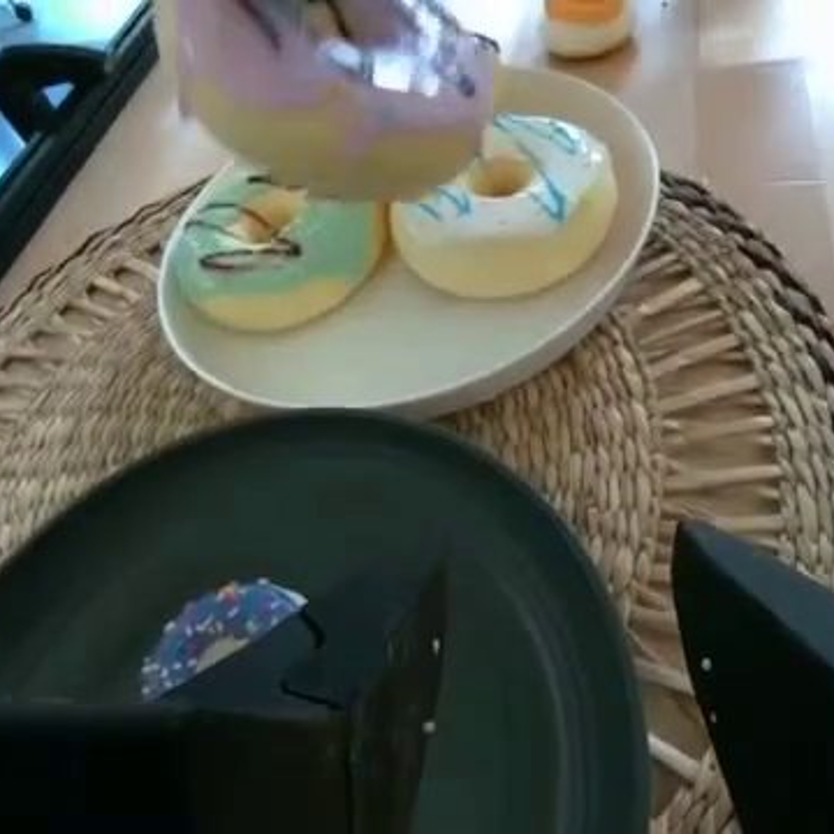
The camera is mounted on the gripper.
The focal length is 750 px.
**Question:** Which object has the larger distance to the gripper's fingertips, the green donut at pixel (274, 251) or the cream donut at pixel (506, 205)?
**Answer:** the green donut

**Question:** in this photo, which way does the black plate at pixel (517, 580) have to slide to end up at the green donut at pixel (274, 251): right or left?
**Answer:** left

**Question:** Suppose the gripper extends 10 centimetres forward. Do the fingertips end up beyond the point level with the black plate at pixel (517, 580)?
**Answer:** yes

